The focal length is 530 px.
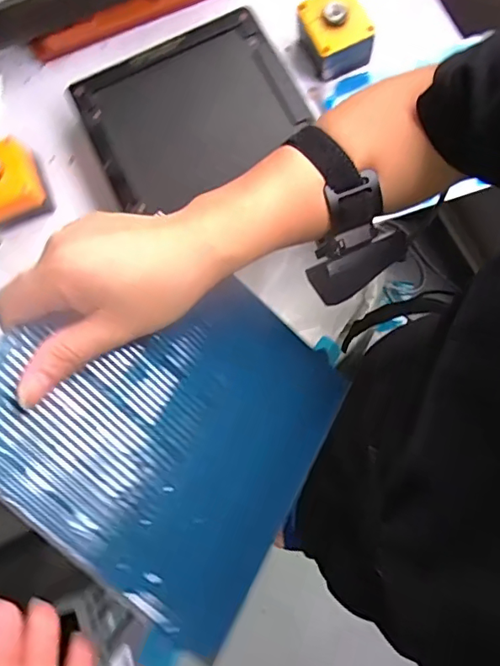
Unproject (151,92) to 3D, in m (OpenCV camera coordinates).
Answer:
(-0.109, -0.273, 0.570)

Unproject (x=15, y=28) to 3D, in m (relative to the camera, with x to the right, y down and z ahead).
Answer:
(-0.276, -0.364, 0.605)

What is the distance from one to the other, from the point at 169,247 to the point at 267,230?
58 mm

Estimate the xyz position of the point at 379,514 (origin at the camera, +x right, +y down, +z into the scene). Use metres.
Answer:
(0.080, 0.106, 0.339)

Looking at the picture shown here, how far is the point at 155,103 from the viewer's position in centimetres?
57.3

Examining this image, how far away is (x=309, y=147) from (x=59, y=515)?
27.3 centimetres

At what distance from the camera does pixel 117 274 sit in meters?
0.271

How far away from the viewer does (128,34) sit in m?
0.652

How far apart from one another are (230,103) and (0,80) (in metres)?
0.298

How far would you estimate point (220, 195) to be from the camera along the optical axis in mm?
306

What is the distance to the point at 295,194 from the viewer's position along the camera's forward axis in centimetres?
30.6

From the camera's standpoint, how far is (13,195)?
582 millimetres

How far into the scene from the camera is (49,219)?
0.635 meters

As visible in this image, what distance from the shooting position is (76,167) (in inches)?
25.13

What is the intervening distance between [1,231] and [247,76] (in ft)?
1.101

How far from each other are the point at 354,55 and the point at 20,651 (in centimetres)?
59.1

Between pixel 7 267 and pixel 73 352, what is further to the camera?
pixel 7 267

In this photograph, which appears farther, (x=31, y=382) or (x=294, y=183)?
(x=294, y=183)

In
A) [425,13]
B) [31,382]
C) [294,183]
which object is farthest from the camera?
[425,13]

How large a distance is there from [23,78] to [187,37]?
229 millimetres

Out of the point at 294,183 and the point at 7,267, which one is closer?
the point at 294,183

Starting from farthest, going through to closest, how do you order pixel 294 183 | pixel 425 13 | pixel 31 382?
pixel 425 13
pixel 294 183
pixel 31 382

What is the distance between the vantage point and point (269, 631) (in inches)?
47.82
